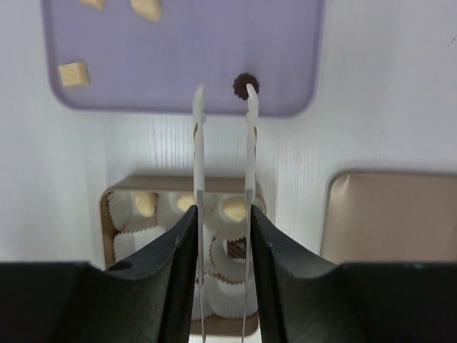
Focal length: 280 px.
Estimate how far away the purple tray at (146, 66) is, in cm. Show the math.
Actual span ≈ 31.2 cm
Edges: (48, 58), (317, 58)
Span in pixels = 317 - 48 = 269 px
Distance from the camera = focal length * actual span / span in pixels = 280 * 31.2 / 269 = 32.5 cm
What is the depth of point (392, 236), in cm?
35.5
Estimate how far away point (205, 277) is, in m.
0.351
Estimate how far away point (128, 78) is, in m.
0.327
